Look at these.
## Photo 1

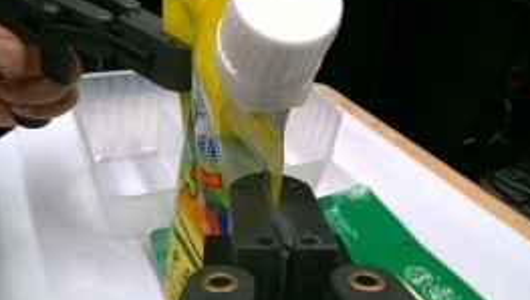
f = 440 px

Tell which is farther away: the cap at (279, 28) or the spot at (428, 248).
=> spot at (428, 248)
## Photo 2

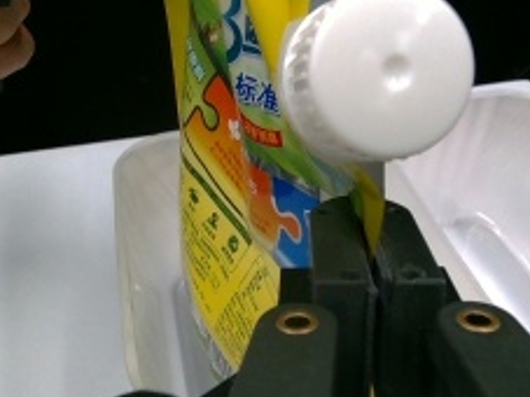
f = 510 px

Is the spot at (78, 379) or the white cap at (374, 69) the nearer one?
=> white cap at (374, 69)
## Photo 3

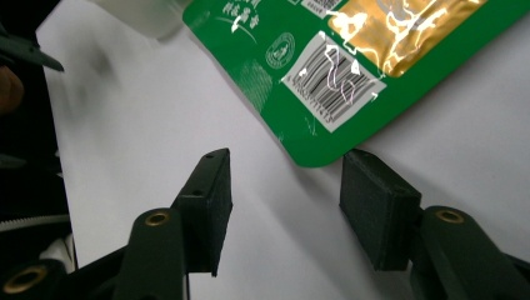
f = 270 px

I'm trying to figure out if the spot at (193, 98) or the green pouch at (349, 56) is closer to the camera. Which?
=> green pouch at (349, 56)
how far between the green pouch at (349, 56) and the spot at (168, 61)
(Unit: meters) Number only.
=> 0.141
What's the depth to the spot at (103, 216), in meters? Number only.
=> 0.181
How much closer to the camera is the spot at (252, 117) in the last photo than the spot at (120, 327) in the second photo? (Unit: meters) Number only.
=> 0.129
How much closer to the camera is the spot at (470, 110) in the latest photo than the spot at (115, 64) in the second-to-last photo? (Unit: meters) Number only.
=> 0.967
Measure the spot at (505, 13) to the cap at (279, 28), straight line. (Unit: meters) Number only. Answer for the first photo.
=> 1.239
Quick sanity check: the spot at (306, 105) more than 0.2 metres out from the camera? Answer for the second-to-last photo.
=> Nope.
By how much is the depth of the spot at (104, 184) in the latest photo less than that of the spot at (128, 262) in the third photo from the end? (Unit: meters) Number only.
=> 0.145
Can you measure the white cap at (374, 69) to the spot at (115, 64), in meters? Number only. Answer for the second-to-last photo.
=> 1.071
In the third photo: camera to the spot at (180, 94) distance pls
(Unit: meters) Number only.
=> 0.183
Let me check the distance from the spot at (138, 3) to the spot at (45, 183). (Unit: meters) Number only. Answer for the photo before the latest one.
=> 0.738
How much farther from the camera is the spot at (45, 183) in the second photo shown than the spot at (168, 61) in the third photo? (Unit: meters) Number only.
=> 0.158
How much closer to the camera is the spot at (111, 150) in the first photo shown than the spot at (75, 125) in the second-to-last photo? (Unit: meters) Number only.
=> 0.678
